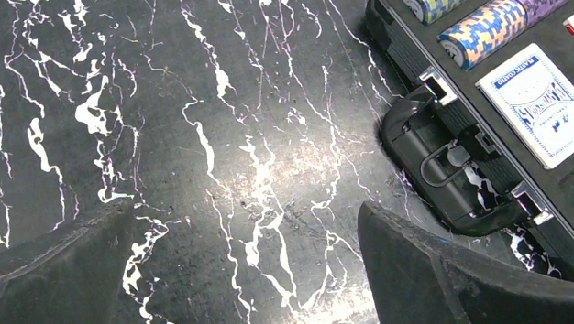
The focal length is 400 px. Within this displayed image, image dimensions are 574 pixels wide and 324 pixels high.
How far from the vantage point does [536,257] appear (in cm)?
38.1

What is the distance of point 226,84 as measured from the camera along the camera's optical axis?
0.37 metres

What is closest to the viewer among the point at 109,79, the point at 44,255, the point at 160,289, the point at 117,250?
the point at 44,255

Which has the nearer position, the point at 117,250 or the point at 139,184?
the point at 117,250

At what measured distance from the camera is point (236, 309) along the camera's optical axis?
33.5 centimetres

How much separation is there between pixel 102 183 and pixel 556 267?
0.42 meters

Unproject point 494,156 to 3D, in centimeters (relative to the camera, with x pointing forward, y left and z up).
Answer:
(34.5, -17.2, 0.4)

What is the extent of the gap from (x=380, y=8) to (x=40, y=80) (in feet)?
1.05

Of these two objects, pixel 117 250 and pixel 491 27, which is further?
pixel 491 27

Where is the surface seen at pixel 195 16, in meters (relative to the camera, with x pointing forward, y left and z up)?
(0.384, 0.091, 0.145)

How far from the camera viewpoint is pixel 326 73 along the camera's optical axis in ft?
1.28

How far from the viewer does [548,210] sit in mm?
334

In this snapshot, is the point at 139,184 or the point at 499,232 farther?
the point at 499,232

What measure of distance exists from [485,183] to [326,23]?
21.7 cm

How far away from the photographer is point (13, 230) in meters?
0.32

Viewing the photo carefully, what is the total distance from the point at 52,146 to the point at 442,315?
0.35 m

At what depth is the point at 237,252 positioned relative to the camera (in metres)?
0.34

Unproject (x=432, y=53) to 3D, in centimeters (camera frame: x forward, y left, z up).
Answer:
(34.8, -12.3, 9.2)

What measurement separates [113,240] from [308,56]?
30.7 centimetres

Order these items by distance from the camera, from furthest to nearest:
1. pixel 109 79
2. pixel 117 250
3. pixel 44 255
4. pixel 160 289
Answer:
pixel 109 79 → pixel 160 289 → pixel 117 250 → pixel 44 255

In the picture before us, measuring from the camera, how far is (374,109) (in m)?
0.39

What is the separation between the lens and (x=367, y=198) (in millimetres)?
370

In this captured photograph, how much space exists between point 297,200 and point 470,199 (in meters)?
0.16
